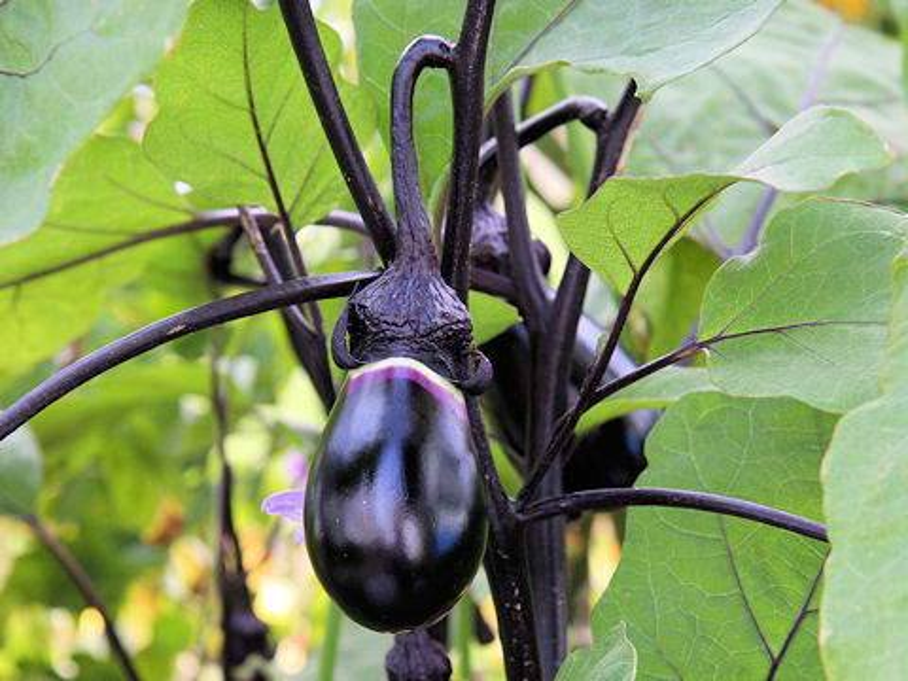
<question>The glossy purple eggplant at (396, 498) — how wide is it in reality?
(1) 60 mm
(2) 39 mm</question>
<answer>1</answer>
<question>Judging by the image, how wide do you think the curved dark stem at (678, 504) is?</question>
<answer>6 mm</answer>
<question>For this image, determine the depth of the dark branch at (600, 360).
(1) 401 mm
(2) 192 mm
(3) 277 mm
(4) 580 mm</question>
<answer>4</answer>
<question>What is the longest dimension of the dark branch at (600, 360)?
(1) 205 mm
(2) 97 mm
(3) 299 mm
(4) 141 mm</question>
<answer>4</answer>
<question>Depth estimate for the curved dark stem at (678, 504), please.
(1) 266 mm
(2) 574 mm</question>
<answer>2</answer>
